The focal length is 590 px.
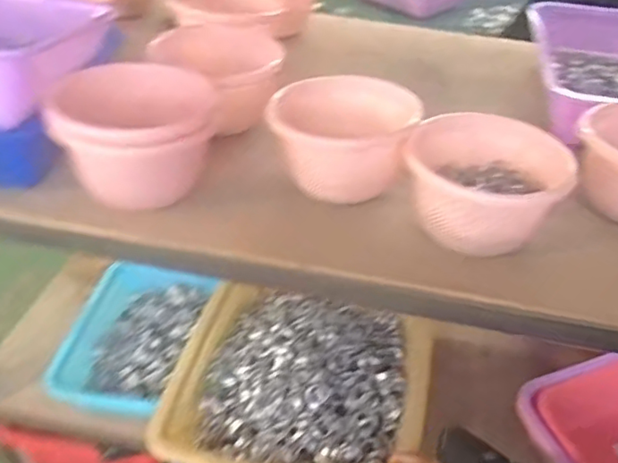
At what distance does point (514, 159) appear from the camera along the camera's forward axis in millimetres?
588

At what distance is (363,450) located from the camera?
740 millimetres

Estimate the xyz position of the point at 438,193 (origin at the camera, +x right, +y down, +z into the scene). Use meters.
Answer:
(0.110, -0.032, 0.499)

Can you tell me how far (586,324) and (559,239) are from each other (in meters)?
0.110

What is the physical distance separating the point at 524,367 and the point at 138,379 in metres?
0.553

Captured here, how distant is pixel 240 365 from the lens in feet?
2.647

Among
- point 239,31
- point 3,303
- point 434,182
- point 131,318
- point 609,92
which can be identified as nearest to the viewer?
point 434,182

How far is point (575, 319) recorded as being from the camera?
49.8 cm

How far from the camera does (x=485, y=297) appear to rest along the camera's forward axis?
51.4 cm

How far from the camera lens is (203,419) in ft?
2.490

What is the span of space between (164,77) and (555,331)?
0.433 meters

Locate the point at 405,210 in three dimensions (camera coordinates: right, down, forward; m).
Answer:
(0.097, -0.021, 0.589)

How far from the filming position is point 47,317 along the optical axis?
0.973 meters

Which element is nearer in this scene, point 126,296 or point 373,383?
point 373,383

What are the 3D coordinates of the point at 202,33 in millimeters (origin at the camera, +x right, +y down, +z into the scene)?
(-125, -234, 704)

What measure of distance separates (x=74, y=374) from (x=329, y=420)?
358mm

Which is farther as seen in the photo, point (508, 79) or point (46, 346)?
point (46, 346)

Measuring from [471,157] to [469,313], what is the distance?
18.0 cm

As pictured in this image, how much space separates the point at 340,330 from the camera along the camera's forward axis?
0.856 m

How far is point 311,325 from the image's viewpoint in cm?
85.7

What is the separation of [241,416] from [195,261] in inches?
11.10

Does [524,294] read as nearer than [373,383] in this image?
Yes

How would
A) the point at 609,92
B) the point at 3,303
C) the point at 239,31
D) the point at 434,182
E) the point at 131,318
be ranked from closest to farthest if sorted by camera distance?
the point at 434,182
the point at 239,31
the point at 609,92
the point at 131,318
the point at 3,303
